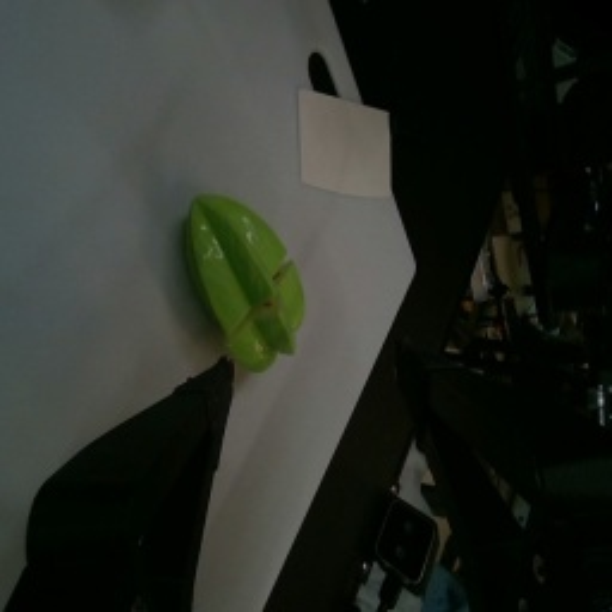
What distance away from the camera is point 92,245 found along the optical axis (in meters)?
0.196

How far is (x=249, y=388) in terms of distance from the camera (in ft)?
0.846

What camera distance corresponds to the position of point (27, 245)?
178 millimetres

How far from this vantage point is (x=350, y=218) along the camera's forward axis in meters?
0.328

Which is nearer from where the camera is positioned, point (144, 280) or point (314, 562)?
point (144, 280)

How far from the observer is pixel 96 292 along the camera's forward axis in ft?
0.647

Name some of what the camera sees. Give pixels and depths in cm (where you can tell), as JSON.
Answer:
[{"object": "white cutting board", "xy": [96, 216], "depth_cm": 19.8}, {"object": "green starfruit", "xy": [249, 280]}]

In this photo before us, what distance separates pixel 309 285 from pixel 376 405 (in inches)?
4.49

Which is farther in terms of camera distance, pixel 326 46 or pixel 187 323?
pixel 326 46

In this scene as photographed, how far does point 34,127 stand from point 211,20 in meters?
0.121

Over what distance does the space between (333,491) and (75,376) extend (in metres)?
0.206

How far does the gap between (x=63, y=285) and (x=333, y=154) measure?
0.213m

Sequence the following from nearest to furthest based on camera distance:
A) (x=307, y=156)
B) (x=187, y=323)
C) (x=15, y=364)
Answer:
(x=15, y=364) < (x=187, y=323) < (x=307, y=156)

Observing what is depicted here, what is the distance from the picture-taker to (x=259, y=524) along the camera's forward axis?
0.263m

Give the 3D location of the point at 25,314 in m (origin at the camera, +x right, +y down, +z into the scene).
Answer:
(-0.134, 0.002, 0.177)

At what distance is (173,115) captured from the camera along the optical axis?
0.226 m

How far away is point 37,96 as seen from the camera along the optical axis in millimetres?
182

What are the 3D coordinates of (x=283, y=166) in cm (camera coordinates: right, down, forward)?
(-1.8, -8.0, 28.1)
